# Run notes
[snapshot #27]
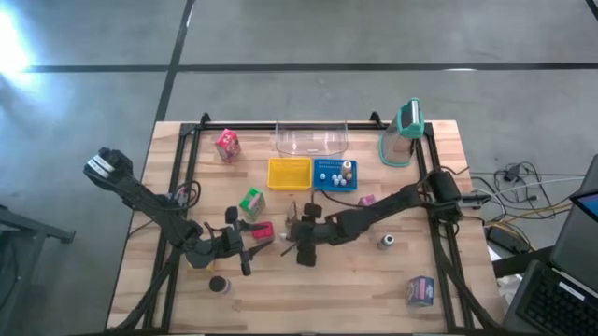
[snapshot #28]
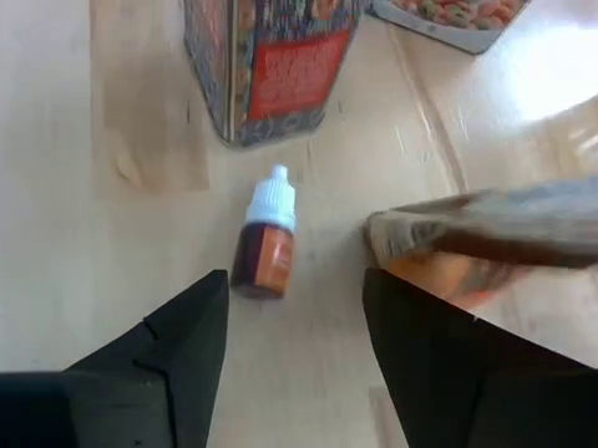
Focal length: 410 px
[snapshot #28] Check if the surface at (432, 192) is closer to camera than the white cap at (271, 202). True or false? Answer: False
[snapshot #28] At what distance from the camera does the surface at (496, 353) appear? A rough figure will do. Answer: The surface at (496, 353) lies at roughly 7 cm from the camera.
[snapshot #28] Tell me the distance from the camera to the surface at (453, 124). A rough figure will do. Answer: The camera's distance to the surface at (453, 124) comes out to 18 cm.
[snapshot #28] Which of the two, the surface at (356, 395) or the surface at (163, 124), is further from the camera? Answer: Between the surface at (163, 124) and the surface at (356, 395), the one that lies farther from the camera is the surface at (163, 124).
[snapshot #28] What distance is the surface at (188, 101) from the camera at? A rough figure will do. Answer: The surface at (188, 101) has a depth from the camera of 16 cm.
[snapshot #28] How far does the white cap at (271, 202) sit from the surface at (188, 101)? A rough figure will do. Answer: The real-world distance between the surface at (188, 101) and the white cap at (271, 202) is approximately 6 cm.
